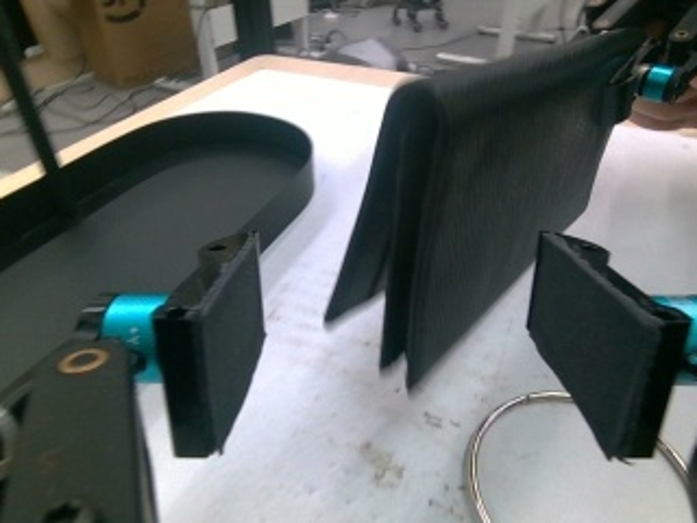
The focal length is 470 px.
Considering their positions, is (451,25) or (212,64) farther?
(451,25)

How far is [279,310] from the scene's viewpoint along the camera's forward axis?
0.855ft

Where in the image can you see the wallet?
(491,164)

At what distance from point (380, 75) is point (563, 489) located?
1.749 feet

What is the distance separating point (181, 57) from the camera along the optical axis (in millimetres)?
2490

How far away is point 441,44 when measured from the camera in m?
2.91

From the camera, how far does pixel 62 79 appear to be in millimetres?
2475

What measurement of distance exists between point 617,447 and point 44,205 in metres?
0.36

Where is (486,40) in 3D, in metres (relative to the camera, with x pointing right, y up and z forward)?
(0.880, 1.405, 2.978)

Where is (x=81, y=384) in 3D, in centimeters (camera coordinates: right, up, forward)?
(-3.6, -1.7, 6.4)

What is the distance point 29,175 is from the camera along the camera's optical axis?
42.5 centimetres

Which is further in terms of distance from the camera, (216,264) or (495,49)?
(495,49)

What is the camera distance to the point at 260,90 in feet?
1.75

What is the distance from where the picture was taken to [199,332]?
2.95 inches

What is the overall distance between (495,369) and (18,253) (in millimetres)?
296

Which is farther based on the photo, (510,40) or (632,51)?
(510,40)

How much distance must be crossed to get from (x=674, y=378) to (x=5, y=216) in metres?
0.35

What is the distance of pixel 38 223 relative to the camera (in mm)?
319
